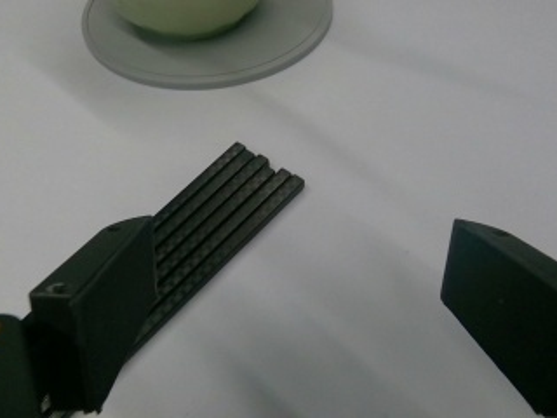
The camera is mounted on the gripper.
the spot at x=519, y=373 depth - 7.3cm
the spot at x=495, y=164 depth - 17.9cm
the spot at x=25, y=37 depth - 23.0cm
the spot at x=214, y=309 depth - 13.9cm
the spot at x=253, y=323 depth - 13.7cm
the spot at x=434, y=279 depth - 14.7cm
